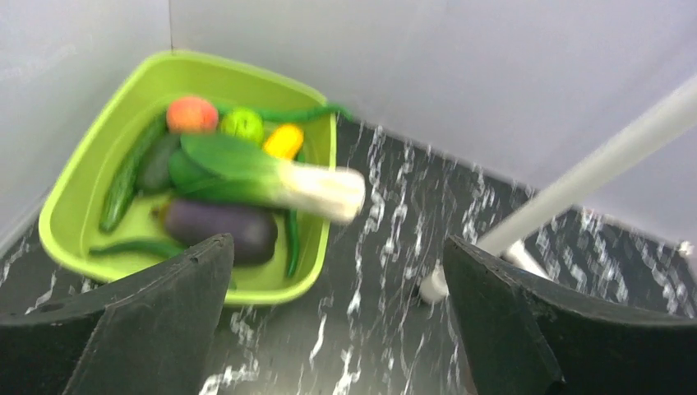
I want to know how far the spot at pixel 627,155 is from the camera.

approx. 26.2 cm

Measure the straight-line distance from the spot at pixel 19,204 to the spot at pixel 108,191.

approx. 9.2 cm

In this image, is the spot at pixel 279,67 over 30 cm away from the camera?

yep

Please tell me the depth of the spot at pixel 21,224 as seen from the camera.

approx. 39.3 cm

